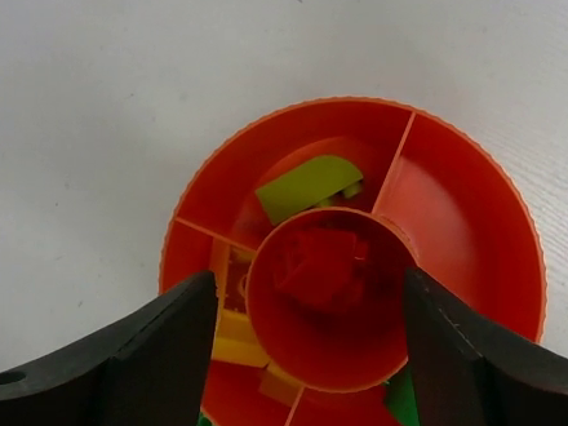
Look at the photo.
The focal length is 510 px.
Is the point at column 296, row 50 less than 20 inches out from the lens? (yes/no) yes
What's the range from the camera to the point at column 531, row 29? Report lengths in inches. The depth is 10.5 inches.
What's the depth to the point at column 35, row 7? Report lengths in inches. I'd say 13.1 inches.
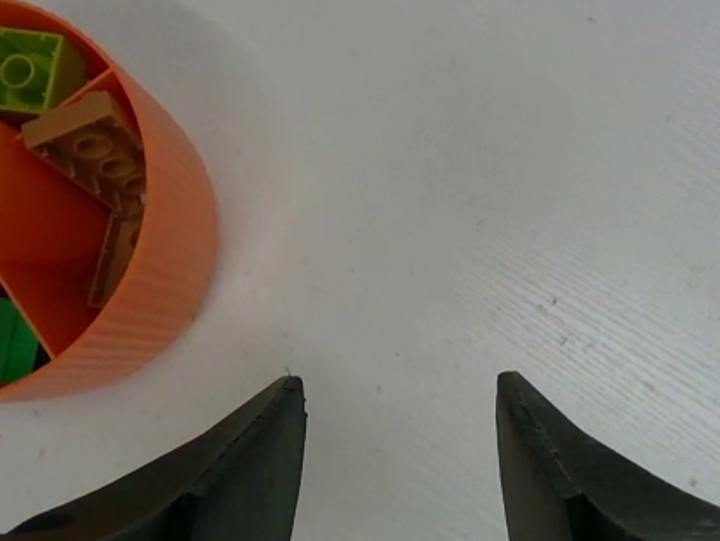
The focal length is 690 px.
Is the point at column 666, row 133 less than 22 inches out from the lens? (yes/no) yes
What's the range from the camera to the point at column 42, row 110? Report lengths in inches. The depth is 10.5 inches.
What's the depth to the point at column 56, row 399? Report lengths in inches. I'd say 13.3 inches.
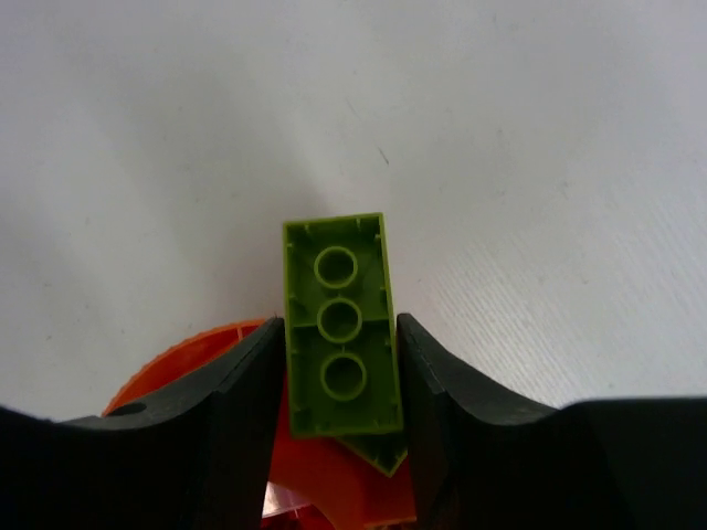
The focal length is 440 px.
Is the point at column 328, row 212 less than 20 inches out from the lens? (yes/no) yes
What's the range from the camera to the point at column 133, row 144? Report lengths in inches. The depth is 10.1 inches.
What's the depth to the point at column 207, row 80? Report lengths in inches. I'd say 10.0 inches.
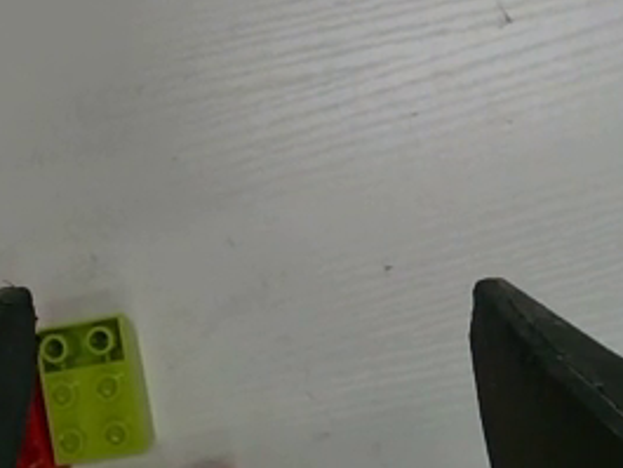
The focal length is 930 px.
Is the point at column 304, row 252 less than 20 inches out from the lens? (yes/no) yes
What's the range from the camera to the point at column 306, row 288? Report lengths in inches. The depth is 13.2 inches.
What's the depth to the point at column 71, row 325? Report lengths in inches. I'd say 12.6 inches.
